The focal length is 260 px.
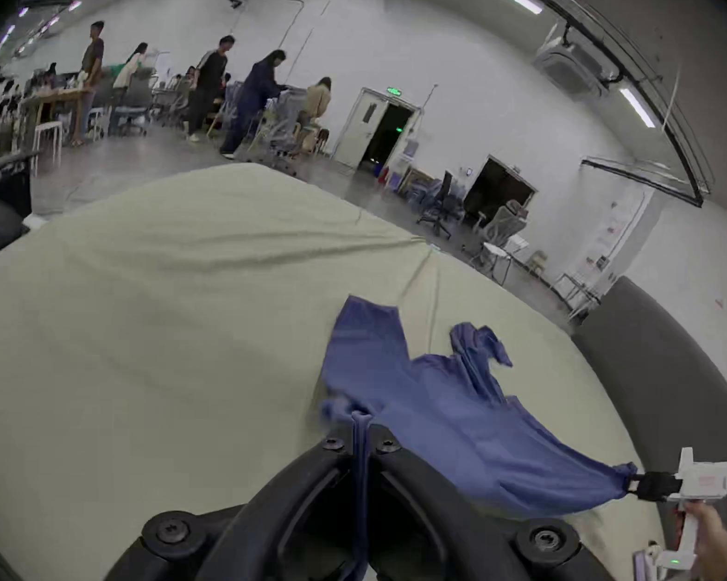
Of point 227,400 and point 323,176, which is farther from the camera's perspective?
point 323,176

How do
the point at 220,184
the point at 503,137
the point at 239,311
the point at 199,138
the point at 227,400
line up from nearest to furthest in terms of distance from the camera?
the point at 227,400 < the point at 239,311 < the point at 220,184 < the point at 199,138 < the point at 503,137

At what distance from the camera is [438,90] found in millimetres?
5054

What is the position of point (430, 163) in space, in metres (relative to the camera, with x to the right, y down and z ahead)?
(1.647, -3.195, 5.976)

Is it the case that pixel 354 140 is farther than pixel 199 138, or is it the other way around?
pixel 354 140

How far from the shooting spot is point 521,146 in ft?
17.51

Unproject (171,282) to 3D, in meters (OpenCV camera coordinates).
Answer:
(-0.288, -0.018, 0.330)

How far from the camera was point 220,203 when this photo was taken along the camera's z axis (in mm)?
595

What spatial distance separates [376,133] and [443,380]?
22.560 feet

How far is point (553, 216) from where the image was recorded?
235.15 inches

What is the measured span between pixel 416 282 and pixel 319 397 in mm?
477

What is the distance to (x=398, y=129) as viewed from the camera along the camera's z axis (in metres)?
5.79

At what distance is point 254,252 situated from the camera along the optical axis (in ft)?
1.59

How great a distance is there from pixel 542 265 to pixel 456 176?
354.5 centimetres

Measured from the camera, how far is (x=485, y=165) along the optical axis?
5784mm

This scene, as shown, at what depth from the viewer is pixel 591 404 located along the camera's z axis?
646 mm

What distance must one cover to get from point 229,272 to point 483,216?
13.716ft

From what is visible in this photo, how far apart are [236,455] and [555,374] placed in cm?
90.7

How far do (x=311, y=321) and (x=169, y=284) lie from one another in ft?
0.75

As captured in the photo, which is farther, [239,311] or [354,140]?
[354,140]

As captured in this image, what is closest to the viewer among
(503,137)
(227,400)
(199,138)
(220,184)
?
(227,400)

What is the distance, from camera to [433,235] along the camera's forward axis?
12.998 feet

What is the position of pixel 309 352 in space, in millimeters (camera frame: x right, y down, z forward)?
(-74, 84, 348)
